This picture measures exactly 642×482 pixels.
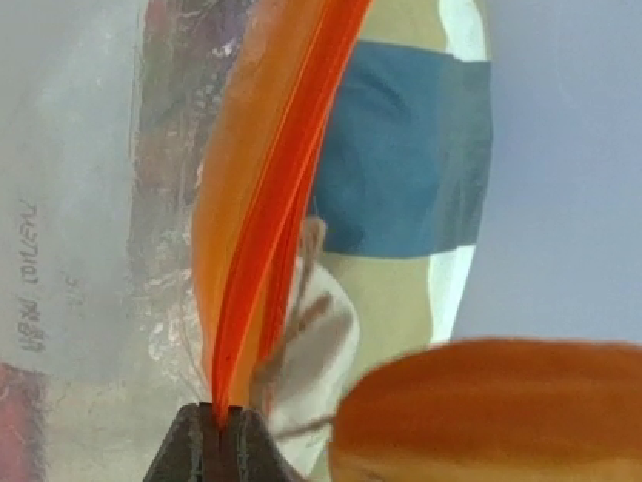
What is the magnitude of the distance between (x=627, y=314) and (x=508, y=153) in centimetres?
18.8

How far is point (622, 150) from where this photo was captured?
94.2 cm

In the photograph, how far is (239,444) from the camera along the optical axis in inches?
4.91

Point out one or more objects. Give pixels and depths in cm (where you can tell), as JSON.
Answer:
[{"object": "thin orange zipper strip", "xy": [296, 110], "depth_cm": 11.5}, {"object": "white label", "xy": [3, 133]}]

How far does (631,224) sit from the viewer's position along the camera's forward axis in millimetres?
949

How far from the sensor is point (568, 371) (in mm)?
168

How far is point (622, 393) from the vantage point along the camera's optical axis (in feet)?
0.54

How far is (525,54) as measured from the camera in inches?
37.47

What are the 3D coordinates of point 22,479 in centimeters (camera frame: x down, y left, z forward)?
(12.7, 16.0, 51.3)

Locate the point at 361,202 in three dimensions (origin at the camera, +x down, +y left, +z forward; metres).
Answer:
(-0.028, -0.027, 0.758)

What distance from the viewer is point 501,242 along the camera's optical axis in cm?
98.9

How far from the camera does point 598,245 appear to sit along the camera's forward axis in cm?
96.3
